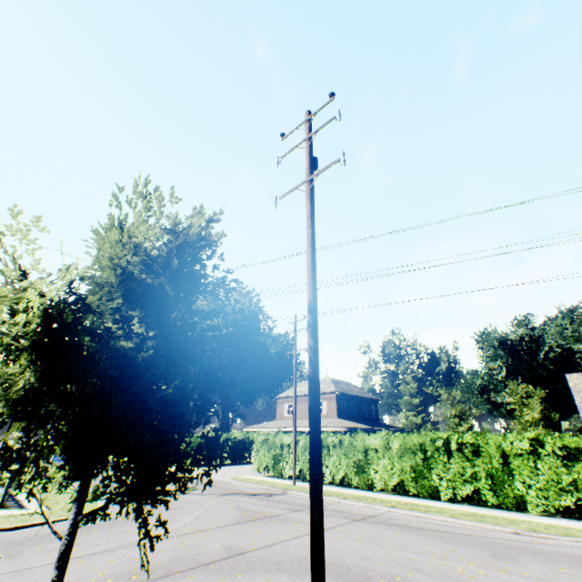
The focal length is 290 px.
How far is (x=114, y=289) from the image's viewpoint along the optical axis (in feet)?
13.1

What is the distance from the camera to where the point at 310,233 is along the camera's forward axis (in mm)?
7031

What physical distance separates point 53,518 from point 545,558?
52.8ft

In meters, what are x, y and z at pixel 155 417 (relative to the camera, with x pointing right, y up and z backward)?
(-2.20, -2.06, -4.72)

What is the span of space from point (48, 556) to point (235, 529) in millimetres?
5273

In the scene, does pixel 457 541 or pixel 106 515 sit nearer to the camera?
pixel 106 515

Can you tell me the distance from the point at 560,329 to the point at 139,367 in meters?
80.2

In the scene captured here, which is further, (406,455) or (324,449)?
(324,449)

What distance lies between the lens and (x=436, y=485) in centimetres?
1518

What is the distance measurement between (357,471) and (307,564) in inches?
465

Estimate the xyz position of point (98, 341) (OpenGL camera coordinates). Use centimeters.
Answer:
(-272, -71, -411)

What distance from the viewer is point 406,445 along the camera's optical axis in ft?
55.6

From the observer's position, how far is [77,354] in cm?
368

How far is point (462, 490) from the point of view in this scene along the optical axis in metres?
14.4

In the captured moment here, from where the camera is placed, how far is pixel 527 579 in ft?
22.4

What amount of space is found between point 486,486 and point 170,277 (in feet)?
56.0

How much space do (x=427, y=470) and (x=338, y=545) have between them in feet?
30.6

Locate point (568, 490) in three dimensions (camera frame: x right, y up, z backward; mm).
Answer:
(11434, -8215, -11977)

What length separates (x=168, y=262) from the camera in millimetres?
4586

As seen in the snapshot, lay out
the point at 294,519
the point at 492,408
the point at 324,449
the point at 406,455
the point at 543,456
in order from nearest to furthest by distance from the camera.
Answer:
the point at 294,519 → the point at 543,456 → the point at 406,455 → the point at 324,449 → the point at 492,408

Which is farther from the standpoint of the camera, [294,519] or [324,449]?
[324,449]

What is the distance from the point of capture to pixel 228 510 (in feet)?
41.7

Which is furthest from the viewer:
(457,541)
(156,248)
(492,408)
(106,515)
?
(492,408)
